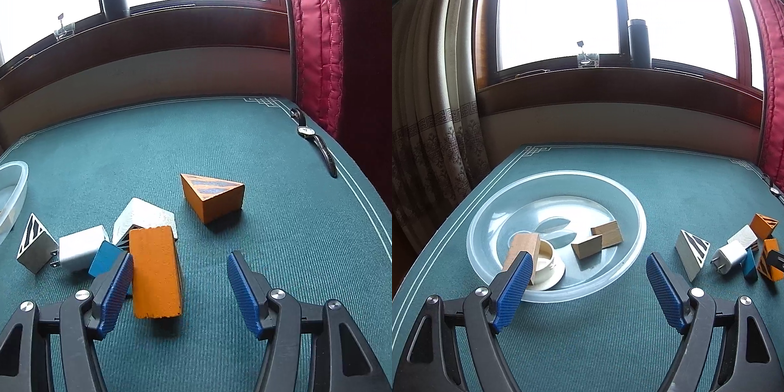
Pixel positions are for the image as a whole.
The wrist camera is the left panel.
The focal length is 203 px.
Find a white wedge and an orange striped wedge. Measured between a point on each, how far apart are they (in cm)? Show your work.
White wedge: at (144, 217), depth ≈ 15.8 cm
Orange striped wedge: at (213, 197), depth ≈ 15.5 cm
Gap across the image ≈ 5.6 cm
Depth gap = 15.8 - 15.5 = 0.3 cm
Straight-line distance = √(gap across the image² + depth gap²) = √(5.6² + 0.3²) = 5.6 cm
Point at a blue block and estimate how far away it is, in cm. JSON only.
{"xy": [105, 258], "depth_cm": 13.3}
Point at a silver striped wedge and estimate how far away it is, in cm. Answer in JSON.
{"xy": [37, 243], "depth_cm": 14.6}
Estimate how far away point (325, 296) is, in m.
0.110
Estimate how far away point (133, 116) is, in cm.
37.3
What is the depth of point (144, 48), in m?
0.380
